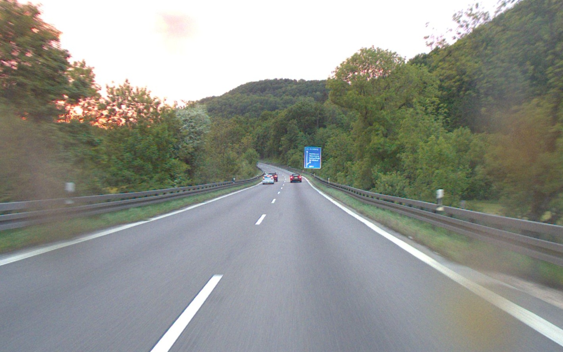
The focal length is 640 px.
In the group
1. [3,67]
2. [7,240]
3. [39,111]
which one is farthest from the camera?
[3,67]

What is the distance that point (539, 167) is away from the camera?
29743mm

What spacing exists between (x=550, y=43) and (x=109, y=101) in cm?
3649

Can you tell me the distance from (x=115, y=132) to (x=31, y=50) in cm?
2713

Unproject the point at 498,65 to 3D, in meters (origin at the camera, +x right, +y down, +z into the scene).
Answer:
(12.69, -6.17, 37.00)

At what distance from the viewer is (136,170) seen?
173 feet

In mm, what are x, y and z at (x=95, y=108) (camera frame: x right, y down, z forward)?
(-15590, -5451, 54712)

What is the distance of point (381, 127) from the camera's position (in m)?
74.5

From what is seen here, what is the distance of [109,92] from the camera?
55671 millimetres

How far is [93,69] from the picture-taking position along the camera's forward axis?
5591cm

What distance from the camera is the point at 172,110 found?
57.1m

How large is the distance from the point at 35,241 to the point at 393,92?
6505 cm

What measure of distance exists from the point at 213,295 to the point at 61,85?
26.2 meters

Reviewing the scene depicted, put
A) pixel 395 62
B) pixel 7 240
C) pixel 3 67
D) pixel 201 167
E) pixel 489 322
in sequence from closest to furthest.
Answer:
1. pixel 489 322
2. pixel 7 240
3. pixel 3 67
4. pixel 201 167
5. pixel 395 62

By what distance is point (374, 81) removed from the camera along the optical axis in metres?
79.4

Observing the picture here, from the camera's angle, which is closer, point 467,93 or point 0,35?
point 0,35

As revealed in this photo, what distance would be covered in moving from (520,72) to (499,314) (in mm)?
34373

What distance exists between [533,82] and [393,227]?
20.6 m

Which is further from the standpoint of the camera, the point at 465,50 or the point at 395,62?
the point at 395,62

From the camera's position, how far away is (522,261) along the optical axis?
12.3 m

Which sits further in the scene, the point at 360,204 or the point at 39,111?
the point at 360,204

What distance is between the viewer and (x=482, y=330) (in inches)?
263

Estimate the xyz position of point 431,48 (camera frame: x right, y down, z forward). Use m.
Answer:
(9.57, -7.76, 40.48)
